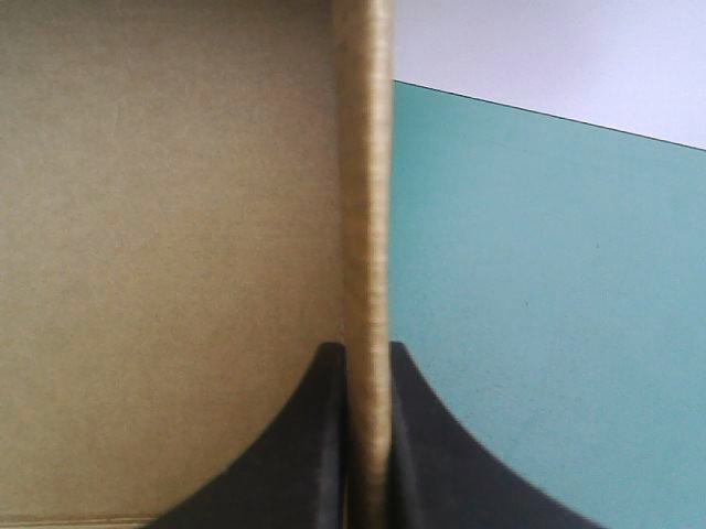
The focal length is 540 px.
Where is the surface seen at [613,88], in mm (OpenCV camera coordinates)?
(259, -149, 545)

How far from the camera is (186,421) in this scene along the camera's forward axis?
6.73 inches

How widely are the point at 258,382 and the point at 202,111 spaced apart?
8.3 centimetres

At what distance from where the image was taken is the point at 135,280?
0.164 meters

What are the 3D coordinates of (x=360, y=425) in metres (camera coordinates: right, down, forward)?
(0.001, 0.032, 0.095)

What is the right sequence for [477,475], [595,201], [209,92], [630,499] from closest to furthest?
[477,475] → [209,92] → [630,499] → [595,201]

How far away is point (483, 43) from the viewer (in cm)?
57.4

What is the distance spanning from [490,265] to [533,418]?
0.131 meters

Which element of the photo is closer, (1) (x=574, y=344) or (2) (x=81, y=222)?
(2) (x=81, y=222)

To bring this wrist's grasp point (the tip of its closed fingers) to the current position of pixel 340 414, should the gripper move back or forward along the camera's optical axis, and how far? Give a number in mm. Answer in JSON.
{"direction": "back", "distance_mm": 33}

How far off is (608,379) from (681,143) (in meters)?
0.258

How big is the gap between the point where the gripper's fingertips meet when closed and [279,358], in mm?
50

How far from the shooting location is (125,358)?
6.63 inches

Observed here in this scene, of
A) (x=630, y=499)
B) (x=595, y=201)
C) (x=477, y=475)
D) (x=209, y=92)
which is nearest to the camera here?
(x=477, y=475)

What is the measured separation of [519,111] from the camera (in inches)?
22.17

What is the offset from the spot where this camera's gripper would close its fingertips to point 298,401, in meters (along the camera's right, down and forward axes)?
(-0.010, -0.005, -0.030)

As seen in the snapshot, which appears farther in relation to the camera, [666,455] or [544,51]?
[544,51]

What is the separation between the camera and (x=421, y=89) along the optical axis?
584mm

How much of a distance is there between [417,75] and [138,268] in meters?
0.482

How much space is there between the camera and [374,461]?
0.090m

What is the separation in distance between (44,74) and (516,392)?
0.381 meters

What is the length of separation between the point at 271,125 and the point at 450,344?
12.94 inches

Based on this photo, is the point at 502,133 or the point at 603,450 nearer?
the point at 603,450

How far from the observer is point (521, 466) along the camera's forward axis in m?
0.398

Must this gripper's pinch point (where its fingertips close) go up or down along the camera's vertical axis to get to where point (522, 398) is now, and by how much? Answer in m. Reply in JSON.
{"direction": "down", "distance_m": 0.091}

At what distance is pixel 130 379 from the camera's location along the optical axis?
0.169 metres

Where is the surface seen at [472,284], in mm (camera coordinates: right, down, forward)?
(104, 40, 470)
